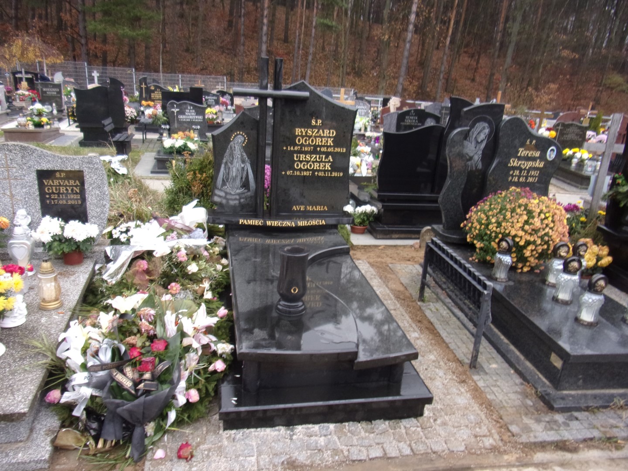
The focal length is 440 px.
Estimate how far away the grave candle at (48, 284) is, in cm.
228.2
